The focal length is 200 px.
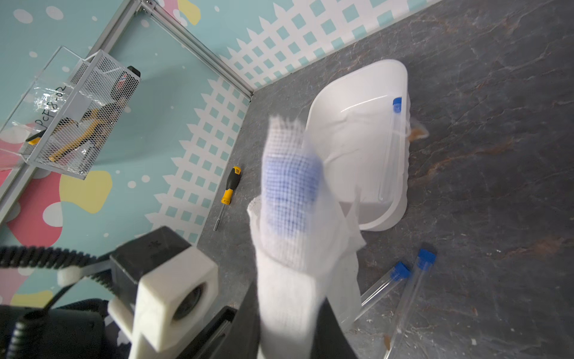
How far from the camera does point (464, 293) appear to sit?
20.5 cm

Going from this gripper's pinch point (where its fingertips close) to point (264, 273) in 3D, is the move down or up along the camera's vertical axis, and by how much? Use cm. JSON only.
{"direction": "up", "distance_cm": 1.9}

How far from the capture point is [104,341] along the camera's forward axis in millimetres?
148

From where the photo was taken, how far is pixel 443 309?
0.690ft

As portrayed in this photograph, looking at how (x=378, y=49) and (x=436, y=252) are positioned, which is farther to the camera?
(x=378, y=49)

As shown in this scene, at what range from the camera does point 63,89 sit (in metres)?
0.442

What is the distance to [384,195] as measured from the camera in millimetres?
294

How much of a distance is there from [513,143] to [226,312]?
1.104 ft

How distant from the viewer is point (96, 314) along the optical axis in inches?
6.00

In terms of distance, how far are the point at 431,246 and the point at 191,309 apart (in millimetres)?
260

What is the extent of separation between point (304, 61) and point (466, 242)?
588mm

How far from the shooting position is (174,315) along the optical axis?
9.8 cm

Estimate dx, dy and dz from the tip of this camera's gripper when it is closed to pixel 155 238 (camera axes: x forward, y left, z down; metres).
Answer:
(0.017, 0.072, -0.017)

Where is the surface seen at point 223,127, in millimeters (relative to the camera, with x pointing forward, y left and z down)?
(783, 230, -170)

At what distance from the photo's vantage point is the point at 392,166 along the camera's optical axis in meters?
0.301

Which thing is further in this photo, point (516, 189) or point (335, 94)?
point (335, 94)

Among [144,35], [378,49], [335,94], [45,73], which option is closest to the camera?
[335,94]

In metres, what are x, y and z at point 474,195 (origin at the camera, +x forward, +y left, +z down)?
(0.228, -0.219, 0.023)

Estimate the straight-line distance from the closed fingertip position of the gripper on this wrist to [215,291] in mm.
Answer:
46

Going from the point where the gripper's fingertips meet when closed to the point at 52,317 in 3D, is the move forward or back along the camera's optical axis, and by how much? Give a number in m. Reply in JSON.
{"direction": "forward", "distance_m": 0.036}

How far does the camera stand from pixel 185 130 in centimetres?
68.9

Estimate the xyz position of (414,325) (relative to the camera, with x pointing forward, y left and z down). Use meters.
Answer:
(0.221, -0.146, 0.156)

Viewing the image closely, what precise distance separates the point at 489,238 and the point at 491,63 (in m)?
0.217

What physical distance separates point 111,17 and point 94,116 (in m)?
0.323

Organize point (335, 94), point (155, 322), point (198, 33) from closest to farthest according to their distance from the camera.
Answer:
point (155, 322), point (335, 94), point (198, 33)

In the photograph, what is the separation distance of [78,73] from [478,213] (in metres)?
0.776

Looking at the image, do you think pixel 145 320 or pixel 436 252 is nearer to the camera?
pixel 145 320
